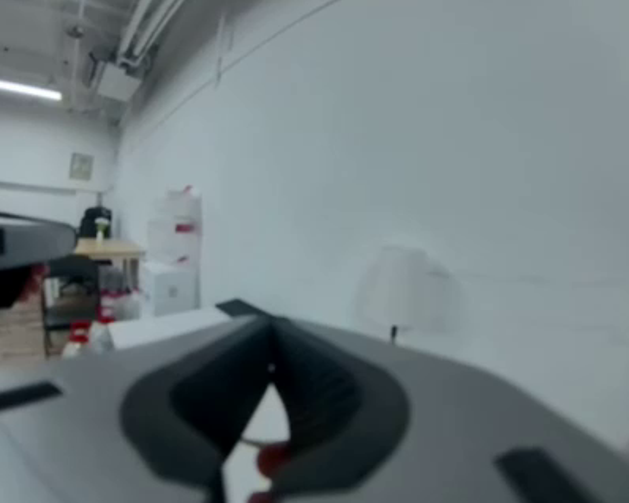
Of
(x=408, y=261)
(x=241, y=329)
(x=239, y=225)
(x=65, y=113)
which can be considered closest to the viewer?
(x=241, y=329)

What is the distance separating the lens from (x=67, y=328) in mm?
1066

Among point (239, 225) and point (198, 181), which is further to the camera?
point (198, 181)

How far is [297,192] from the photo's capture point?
0.90 meters

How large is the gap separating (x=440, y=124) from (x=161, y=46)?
11.977ft

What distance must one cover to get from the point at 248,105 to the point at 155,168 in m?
1.61

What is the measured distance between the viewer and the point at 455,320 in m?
0.61

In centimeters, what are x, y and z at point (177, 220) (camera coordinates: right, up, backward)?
(-82.1, 16.4, -127.6)

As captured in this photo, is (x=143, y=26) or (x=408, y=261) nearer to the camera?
(x=408, y=261)

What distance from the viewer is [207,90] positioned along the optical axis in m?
1.31

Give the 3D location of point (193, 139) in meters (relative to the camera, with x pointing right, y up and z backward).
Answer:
(-0.869, 0.793, -1.442)

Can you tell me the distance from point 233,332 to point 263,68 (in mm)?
1319

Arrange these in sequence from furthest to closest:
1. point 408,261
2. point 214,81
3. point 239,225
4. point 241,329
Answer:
point 214,81
point 239,225
point 408,261
point 241,329

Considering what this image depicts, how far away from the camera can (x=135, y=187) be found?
254.9 cm

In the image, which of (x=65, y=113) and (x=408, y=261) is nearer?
(x=408, y=261)

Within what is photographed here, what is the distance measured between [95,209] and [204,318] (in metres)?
3.37

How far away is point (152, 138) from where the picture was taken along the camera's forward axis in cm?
210.5

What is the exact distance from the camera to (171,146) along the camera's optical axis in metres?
1.71

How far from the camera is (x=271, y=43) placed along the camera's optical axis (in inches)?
36.39

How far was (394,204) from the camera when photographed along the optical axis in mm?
691

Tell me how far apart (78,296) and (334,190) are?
3578 millimetres

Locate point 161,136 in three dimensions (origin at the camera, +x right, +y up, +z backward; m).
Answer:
(-1.535, 1.126, -1.896)

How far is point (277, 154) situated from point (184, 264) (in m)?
0.95
